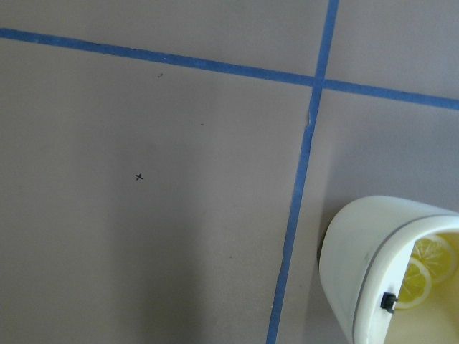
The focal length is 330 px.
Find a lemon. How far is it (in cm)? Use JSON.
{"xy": [417, 286], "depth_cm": 33.8}
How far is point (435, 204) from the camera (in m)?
0.351
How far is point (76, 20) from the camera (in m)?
0.333
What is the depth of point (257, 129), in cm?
34.2
